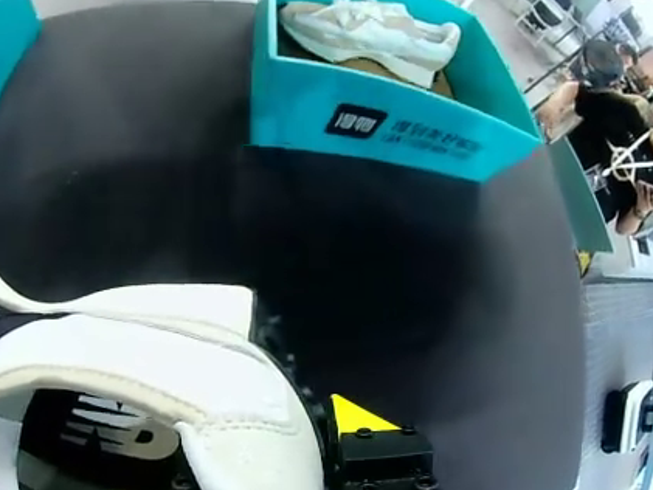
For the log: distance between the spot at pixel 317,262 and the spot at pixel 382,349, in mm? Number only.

122

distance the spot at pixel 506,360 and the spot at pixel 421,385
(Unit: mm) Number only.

167

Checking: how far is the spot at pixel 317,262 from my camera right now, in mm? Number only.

353

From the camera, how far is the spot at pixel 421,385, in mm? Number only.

354

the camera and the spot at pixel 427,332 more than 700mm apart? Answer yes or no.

No

